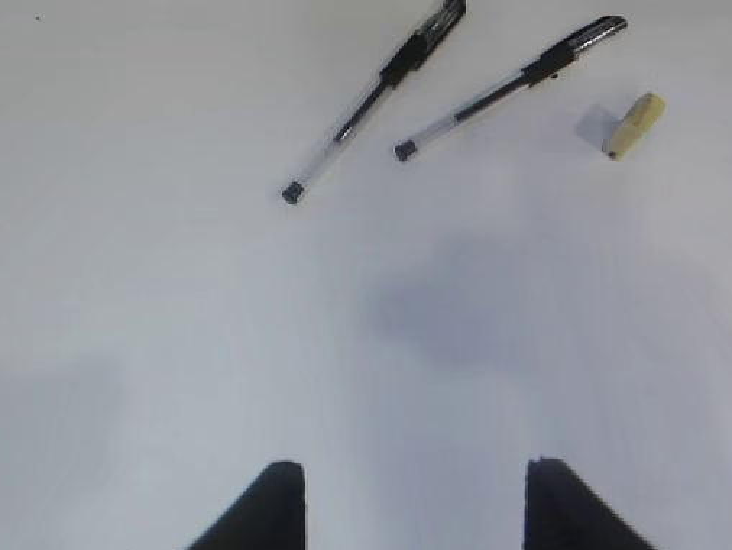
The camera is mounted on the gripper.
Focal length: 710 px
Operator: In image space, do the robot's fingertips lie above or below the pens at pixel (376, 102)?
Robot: Below.
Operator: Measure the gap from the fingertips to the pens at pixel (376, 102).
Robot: 29.0 cm.
